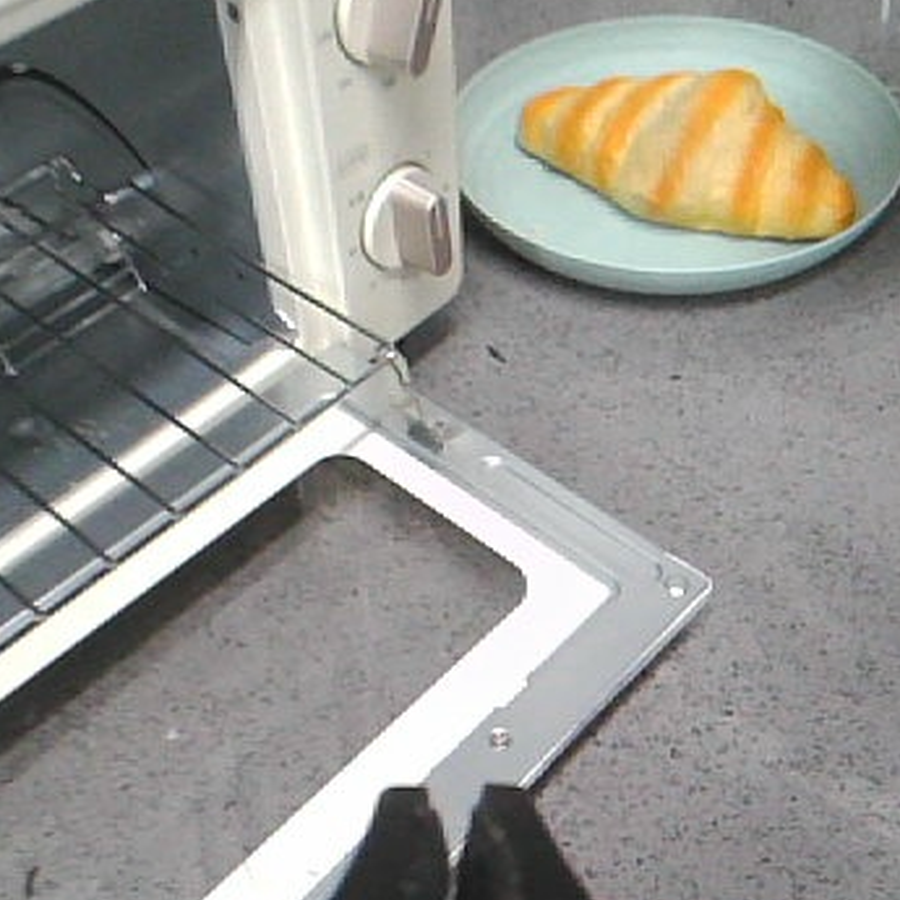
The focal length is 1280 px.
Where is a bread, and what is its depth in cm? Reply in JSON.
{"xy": [697, 150], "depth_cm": 52.9}
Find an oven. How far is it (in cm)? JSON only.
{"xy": [37, 264], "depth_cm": 49.2}
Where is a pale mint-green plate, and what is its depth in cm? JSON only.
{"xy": [546, 215], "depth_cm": 56.0}
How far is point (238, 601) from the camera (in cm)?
42.9
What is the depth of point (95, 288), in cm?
48.3
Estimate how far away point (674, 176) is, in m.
0.53
